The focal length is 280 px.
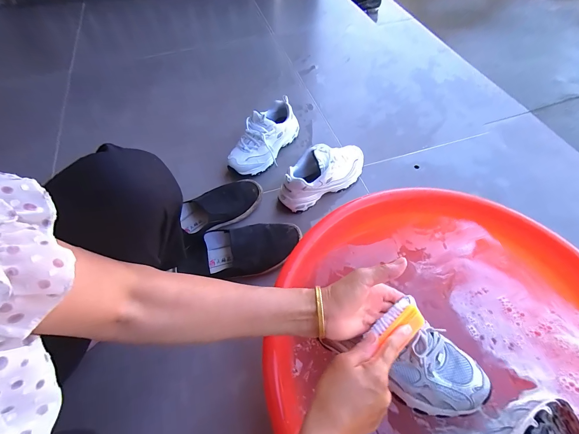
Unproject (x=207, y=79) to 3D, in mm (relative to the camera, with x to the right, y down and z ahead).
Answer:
(-317, -533, 1079)

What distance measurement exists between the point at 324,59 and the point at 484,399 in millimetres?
1107

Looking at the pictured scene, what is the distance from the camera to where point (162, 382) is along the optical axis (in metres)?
0.498

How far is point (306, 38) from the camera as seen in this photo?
1153 mm

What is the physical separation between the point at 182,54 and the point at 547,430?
142.2 centimetres

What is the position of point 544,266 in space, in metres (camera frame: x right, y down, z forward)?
(0.421, 0.082, 0.459)

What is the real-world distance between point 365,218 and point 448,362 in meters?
0.254

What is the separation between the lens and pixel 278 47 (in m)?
1.074

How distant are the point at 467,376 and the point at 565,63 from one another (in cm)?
224.4

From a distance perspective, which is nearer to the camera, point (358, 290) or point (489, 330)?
point (358, 290)

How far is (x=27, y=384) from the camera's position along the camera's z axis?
182 millimetres

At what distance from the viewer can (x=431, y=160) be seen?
766 millimetres

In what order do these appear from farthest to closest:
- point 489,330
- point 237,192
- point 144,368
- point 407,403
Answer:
point 237,192
point 144,368
point 489,330
point 407,403

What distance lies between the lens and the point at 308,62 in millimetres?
1058

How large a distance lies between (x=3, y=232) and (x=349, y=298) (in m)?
0.300

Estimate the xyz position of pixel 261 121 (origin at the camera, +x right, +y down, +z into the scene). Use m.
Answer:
(-0.070, -0.242, 0.707)

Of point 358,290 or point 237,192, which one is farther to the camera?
point 237,192

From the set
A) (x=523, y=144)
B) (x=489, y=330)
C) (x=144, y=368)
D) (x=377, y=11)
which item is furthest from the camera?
(x=377, y=11)

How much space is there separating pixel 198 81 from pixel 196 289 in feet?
3.429

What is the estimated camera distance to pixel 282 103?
747 millimetres

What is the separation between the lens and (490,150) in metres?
0.806

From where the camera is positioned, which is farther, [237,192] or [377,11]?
[377,11]

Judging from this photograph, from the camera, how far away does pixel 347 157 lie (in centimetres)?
71.1
